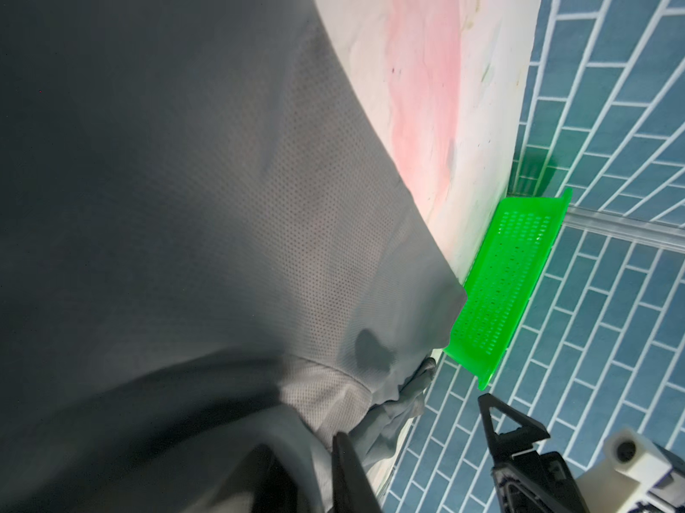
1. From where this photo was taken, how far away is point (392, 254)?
About 15.8 centimeters
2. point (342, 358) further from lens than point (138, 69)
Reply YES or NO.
YES
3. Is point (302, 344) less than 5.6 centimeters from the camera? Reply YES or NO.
NO
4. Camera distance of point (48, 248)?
About 4.0 centimeters
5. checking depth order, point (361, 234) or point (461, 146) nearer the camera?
Point (361, 234)
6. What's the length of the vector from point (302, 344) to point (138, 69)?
About 8.5 centimeters
